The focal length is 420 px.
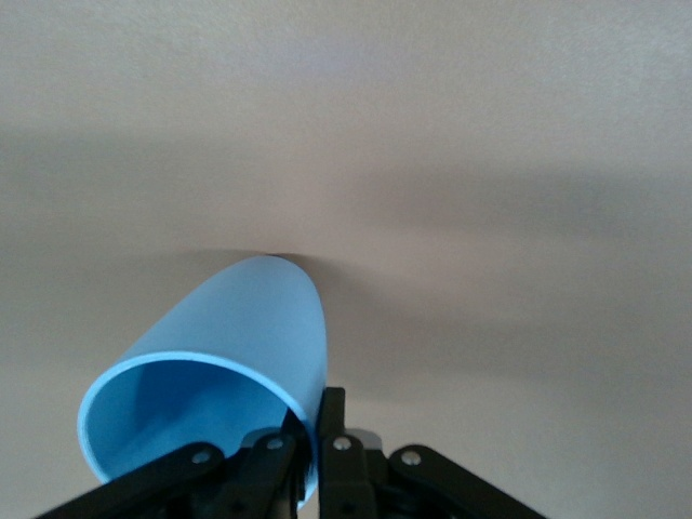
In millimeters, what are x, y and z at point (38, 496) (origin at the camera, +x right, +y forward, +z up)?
(-232, 311, -176)

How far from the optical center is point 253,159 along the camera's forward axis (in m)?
0.210

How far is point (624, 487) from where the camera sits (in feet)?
0.914

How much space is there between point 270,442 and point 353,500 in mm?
37

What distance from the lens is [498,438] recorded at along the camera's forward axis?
269 mm

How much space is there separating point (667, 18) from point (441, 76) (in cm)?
9.7

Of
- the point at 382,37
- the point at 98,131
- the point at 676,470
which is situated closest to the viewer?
the point at 382,37

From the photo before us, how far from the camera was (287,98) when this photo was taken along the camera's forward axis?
199mm

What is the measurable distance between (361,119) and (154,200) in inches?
4.59

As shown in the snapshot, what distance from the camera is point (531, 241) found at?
21.9 centimetres

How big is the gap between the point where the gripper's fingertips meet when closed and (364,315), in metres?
0.084

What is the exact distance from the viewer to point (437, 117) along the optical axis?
198 mm

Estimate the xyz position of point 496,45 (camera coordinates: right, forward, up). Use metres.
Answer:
(0.066, 0.186, 0.096)

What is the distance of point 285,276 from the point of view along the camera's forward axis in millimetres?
198

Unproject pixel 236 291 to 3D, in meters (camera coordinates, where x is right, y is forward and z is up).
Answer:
(-0.042, 0.157, -0.011)

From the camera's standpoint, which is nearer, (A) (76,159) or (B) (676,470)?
(A) (76,159)

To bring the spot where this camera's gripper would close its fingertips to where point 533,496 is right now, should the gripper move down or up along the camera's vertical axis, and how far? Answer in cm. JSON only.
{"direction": "down", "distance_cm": 10.3}

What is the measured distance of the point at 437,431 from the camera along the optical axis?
26.9 cm

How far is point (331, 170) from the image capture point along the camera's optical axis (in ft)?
0.689

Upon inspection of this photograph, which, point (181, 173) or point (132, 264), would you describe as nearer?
point (181, 173)

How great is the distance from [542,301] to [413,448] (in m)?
0.151

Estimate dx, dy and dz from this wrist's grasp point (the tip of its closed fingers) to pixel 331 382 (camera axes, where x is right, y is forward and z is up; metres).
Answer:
(0.000, 0.095, -0.015)

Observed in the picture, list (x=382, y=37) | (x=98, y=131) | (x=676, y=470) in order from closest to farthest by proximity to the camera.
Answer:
(x=382, y=37) → (x=98, y=131) → (x=676, y=470)

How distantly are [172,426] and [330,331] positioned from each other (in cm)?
10.1

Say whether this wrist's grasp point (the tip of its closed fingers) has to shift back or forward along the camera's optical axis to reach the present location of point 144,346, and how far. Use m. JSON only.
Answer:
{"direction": "back", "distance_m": 0.040}

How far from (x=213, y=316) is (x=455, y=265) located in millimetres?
136

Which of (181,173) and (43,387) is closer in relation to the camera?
(181,173)
